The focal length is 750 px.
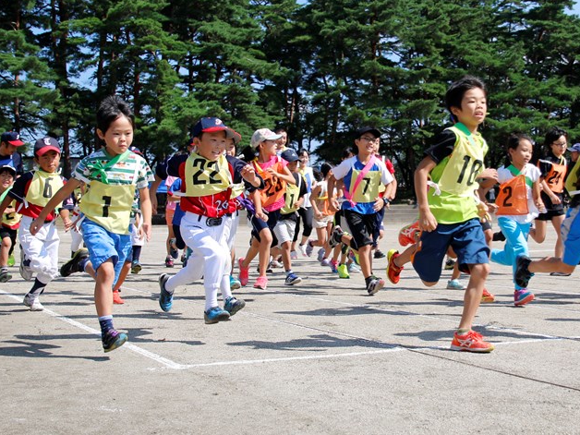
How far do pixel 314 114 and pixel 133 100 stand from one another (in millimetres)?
12169

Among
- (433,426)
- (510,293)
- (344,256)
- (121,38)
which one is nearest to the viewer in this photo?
(433,426)

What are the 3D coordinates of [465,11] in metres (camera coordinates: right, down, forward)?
(11.99, -14.04, 51.23)

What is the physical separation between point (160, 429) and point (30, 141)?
43237 mm

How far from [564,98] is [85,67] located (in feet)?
102

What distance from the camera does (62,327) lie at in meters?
6.92

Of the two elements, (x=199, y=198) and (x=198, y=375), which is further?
(x=199, y=198)

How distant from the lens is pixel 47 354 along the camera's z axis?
5664 mm

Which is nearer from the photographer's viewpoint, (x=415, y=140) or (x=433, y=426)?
(x=433, y=426)

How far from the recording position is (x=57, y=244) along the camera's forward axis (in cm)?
860

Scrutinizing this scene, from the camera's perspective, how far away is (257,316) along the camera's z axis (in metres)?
7.37

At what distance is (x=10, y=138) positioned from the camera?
11242 mm

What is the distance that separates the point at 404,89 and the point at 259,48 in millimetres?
10472

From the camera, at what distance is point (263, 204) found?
10618mm

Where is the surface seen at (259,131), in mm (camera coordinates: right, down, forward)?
(-399, -1143, 10003)

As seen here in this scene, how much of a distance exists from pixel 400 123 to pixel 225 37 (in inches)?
467

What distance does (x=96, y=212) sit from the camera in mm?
5990

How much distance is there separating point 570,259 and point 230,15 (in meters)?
42.9

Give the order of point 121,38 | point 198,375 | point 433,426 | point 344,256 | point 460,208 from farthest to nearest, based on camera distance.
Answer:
point 121,38 > point 344,256 > point 460,208 > point 198,375 > point 433,426

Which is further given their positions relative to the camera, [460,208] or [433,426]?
[460,208]

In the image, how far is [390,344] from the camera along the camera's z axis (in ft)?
18.9

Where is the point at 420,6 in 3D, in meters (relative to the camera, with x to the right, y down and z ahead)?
(8.54, -13.83, 49.14)

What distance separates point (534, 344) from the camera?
572cm
